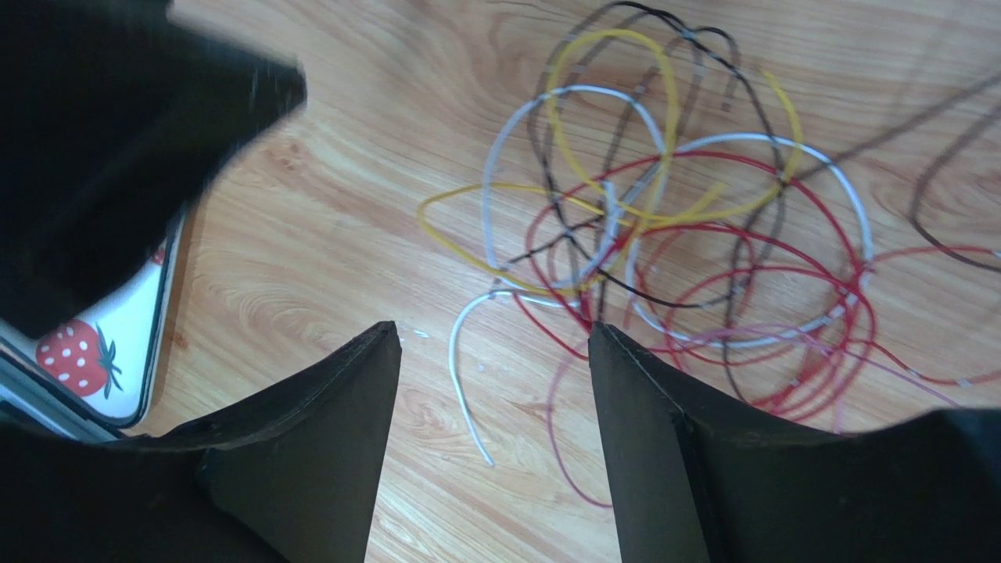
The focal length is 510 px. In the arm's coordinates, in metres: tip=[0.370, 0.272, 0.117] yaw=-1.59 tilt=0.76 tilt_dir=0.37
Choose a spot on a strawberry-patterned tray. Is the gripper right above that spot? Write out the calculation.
Strawberry-patterned tray: at (91, 360)
Where the gripper would land: (567, 276)
Offset right in the picture ≈ -0.376 m
Offset up in the picture ≈ -0.087 m
Picture right, in the arm's axes = (cos(yaw), sin(yaw)) = (cos(-1.59), sin(-1.59)) = (-0.019, -1.000)
Picture up, in the arm's axes = (-sin(yaw), cos(yaw)) = (1.000, -0.019)
Move = offset right × picture right + offset up × picture up = -0.376 × (-0.019, -1.000) + (-0.087) × (1.000, -0.019) = (-0.080, 0.378) m
Goal = tip + move = (0.370, 0.272) + (-0.080, 0.378) = (0.290, 0.650) m
Distance to move = √((-0.080)² + 0.378²) = 0.386 m
Lined up (within 0.02 m)? 0.386 ≥ 0.02, so no
